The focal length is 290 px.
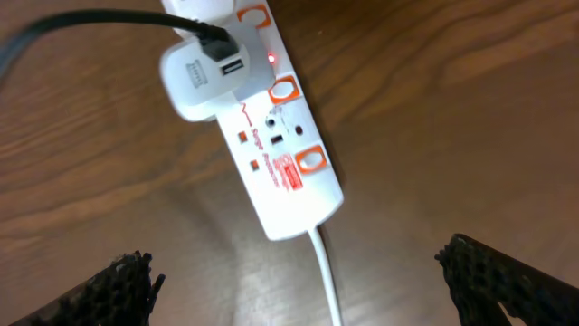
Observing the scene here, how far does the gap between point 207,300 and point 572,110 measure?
0.327 meters

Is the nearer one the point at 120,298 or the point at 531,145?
the point at 120,298

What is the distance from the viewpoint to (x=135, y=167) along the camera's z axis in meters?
0.246

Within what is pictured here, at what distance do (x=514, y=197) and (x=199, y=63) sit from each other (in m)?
0.252

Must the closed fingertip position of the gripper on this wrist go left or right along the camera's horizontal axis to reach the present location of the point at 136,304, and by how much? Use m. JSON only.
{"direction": "left", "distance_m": 0.046}

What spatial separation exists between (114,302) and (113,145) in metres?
0.201

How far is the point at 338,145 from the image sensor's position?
0.233 m

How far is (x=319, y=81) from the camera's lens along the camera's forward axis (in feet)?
0.750

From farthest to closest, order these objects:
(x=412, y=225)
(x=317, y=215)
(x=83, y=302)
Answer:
1. (x=412, y=225)
2. (x=317, y=215)
3. (x=83, y=302)

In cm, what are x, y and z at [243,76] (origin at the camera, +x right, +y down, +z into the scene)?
(-2.5, -5.0, 17.4)

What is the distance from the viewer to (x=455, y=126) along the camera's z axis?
8.87 inches

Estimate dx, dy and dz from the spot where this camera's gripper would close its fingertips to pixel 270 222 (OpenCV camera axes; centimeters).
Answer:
(-1.2, 1.1, 12.6)

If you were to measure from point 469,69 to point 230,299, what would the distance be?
268mm

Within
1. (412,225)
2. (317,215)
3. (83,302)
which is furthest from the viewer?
(412,225)

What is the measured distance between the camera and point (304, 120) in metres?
0.212

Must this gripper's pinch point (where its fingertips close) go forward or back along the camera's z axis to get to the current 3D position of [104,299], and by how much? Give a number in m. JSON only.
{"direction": "back", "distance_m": 0.020}

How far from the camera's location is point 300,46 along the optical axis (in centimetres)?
22.7

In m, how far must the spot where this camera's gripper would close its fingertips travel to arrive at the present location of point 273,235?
0.129

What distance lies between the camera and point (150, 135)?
24.2 cm

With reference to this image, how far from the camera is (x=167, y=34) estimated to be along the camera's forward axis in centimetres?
23.2

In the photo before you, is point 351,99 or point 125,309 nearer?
point 125,309

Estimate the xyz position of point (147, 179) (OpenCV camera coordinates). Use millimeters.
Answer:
(-118, 15, 247)

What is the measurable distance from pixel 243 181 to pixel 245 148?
2.5 cm

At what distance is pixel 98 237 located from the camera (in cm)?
25.6

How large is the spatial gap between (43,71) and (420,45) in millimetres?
305

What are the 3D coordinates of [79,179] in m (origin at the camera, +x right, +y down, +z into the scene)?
(-0.179, 0.016, 0.251)
